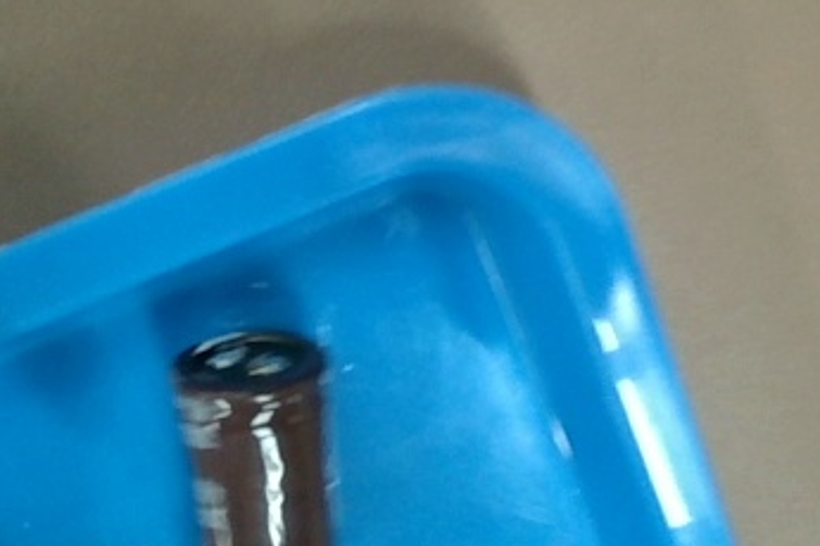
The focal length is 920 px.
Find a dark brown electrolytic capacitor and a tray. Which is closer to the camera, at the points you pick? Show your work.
Dark brown electrolytic capacitor: pixel (248, 388), depth ~ 16.8 cm
Tray: pixel (528, 506), depth ~ 21.3 cm
Depths: 16.8 < 21.3
Closer: dark brown electrolytic capacitor
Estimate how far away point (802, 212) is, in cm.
20.6
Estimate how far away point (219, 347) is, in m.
0.181
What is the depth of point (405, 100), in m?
0.151
